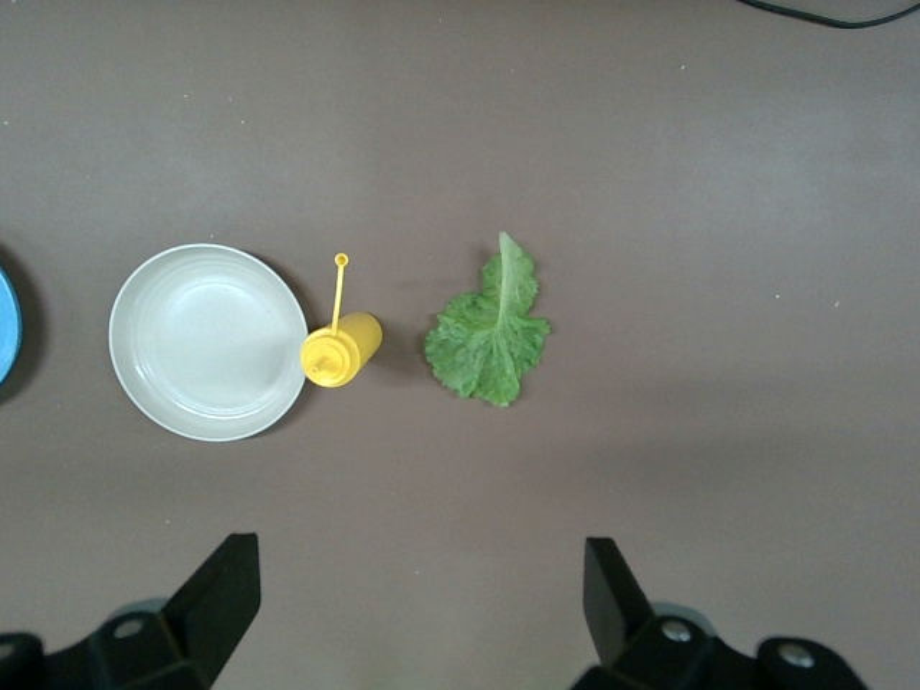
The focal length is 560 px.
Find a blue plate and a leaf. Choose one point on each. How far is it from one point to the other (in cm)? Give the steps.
Blue plate: at (10, 319), depth ≈ 54.2 cm
Leaf: at (483, 344), depth ≈ 55.4 cm
Gap across the image ≈ 46.6 cm
Depth gap = 55.4 - 54.2 = 1.2 cm
Total distance = √(gap across the image² + depth gap²) = √(46.6² + 1.2²) = 46.6 cm
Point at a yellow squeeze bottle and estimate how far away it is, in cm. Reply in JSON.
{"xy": [339, 348], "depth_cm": 42.1}
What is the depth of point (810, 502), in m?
0.611
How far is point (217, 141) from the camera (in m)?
0.540
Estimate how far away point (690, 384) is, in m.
0.587
